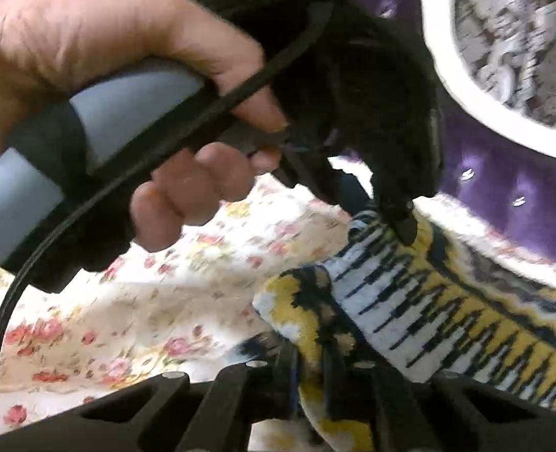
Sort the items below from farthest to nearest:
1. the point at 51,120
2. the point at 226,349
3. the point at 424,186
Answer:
the point at 226,349
the point at 424,186
the point at 51,120

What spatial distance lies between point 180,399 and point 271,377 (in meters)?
0.026

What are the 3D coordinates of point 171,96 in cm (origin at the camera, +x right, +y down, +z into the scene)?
(-3.3, -3.9, 10.8)

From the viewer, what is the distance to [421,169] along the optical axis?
14.2 centimetres

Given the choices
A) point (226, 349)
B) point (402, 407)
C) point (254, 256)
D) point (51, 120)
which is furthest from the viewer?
point (254, 256)

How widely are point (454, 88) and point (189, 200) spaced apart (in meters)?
0.544

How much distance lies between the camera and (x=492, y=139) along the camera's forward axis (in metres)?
0.488

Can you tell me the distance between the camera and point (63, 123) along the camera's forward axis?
0.096 metres

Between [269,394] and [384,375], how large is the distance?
0.095 feet

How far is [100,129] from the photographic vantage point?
100mm

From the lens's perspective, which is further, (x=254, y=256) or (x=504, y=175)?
(x=504, y=175)

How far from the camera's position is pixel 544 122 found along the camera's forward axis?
46.5 centimetres

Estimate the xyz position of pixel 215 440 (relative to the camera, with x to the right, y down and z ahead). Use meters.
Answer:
(-0.012, 0.037, 0.059)

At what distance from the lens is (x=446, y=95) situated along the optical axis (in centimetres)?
53.5

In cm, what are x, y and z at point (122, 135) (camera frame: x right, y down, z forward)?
(-4.6, -2.7, 10.4)

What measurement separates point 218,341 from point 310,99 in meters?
0.143

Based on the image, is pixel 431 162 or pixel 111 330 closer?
pixel 431 162

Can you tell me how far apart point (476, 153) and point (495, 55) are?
0.550 ft

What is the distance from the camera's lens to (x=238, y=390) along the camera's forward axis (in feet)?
0.259

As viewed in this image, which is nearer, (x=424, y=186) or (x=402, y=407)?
(x=402, y=407)

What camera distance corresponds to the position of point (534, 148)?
44.9 centimetres

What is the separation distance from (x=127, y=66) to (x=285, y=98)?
5.9cm

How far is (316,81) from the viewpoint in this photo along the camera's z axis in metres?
0.127
